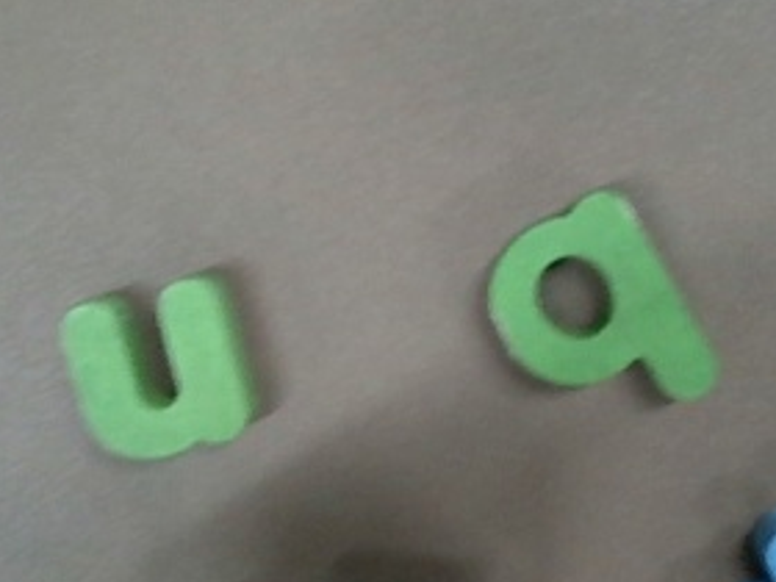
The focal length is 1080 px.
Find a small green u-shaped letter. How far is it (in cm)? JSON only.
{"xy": [134, 419], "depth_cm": 15.2}
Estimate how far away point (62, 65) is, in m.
0.15
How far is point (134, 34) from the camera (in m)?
0.15
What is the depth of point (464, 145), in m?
0.15
